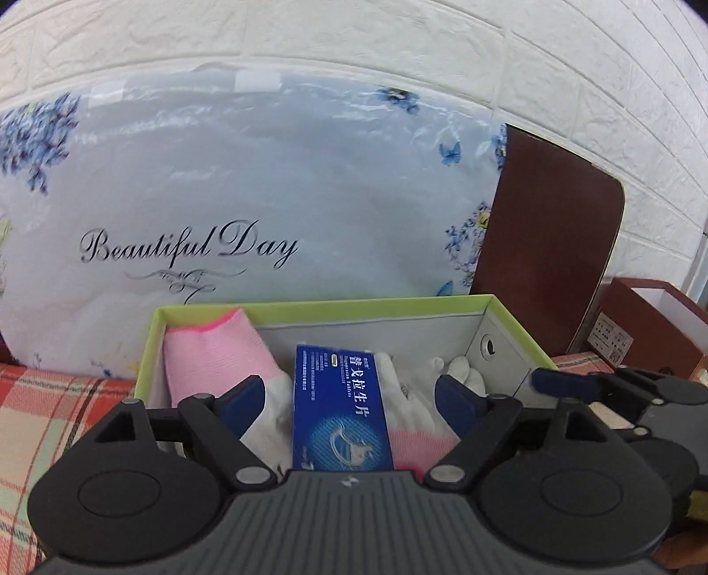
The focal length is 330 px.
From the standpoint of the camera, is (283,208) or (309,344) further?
(309,344)

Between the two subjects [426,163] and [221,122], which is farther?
[426,163]

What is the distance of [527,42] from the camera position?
0.189 metres

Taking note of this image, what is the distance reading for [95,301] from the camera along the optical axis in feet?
0.699

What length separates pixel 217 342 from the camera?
8.30 inches

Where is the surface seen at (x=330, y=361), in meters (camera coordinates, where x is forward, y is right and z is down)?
(0.227, -0.013, 0.044)

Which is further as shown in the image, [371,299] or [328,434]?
[371,299]

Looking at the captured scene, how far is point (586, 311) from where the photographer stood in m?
0.345

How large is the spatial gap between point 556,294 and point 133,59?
17.70 inches

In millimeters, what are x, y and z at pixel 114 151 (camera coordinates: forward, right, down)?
(162, -156, -98)

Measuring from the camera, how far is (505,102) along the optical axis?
21.9 cm

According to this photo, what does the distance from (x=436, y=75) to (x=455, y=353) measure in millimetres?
250

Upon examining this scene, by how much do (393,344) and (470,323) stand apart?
7.7cm

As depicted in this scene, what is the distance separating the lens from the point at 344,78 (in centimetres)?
18.8

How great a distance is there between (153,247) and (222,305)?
2.69 inches

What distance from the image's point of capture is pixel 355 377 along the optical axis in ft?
0.721

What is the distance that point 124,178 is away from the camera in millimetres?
173

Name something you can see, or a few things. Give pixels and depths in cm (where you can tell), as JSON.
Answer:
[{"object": "blue medicine carton", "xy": [340, 415], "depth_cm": 18.8}, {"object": "lime-green box", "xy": [354, 305], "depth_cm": 24.4}, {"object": "brown carton", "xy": [641, 318]}]
